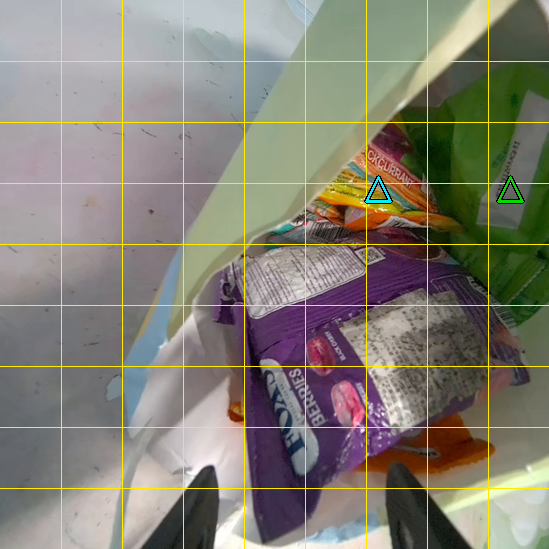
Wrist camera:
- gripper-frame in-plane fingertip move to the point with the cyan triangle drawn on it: 4.4 centimetres right and 6.3 centimetres up
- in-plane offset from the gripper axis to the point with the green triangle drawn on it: 10.4 centimetres right and 6.5 centimetres up
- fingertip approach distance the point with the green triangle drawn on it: 9.3 centimetres
